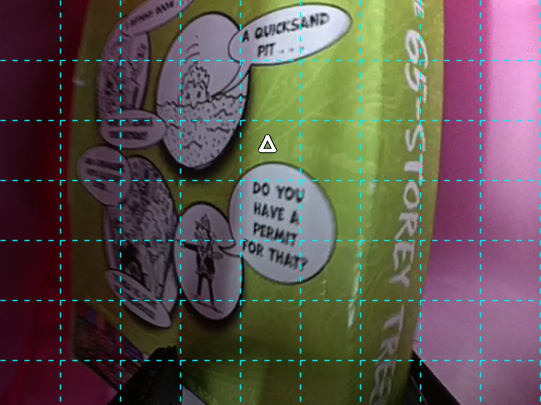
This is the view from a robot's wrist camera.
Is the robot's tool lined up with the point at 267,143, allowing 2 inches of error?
No
